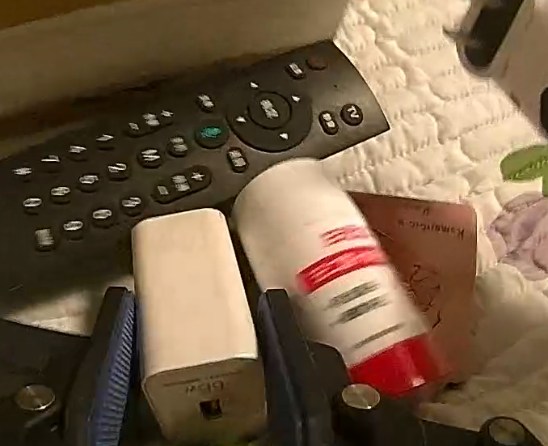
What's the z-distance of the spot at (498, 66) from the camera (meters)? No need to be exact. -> About 0.12 m from the camera.
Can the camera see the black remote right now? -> yes
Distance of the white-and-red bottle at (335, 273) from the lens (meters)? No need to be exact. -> It's 0.12 m away.
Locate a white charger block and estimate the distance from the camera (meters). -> (193, 313), 0.11 m
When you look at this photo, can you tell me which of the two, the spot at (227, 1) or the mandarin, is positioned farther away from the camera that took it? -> This photo doesn't show any mandarin.
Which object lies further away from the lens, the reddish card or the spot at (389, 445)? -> The reddish card lies farther out.
